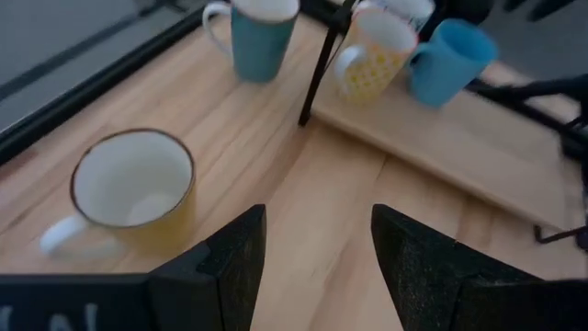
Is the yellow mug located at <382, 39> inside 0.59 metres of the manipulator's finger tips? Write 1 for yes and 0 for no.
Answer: 1
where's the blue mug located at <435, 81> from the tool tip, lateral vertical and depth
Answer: 0.195 metres right, 0.027 metres up and 0.358 metres forward, gripper frame.
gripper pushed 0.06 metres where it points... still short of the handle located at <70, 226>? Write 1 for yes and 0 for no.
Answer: 1
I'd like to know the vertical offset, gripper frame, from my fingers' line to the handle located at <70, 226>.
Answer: Looks like 0.064 metres down.
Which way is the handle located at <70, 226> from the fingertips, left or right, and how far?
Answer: Should be 0.185 metres left.
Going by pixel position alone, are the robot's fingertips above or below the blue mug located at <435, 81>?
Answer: The robot's fingertips appear below the blue mug located at <435, 81> in the camera image.
